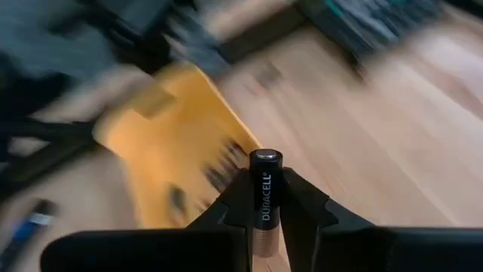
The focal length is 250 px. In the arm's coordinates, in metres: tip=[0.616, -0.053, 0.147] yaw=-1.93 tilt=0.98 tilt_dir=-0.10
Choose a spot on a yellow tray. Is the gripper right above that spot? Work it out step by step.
Yellow tray: pixel (178, 137)
Going straight down, the gripper lands at: (270, 178)
Gap right in the picture ≈ -0.150 m
Gap up in the picture ≈ 0.127 m
Picture right, in the arm's axes = (cos(yaw), sin(yaw)) = (cos(-1.93), sin(-1.93)) = (-0.352, -0.936)
Picture up, in the arm's axes = (-sin(yaw), cos(yaw)) = (0.936, -0.352)
Move = gap right × picture right + gap up × picture up = -0.150 × (-0.352, -0.936) + 0.127 × (0.936, -0.352) = (0.172, 0.096) m
Goal = tip + move = (0.616, -0.053) + (0.172, 0.096) = (0.788, 0.043) m
Distance to move = √(0.172² + 0.096²) = 0.197 m
Lined up (within 0.02 m)? 0.197 ≥ 0.02, so no
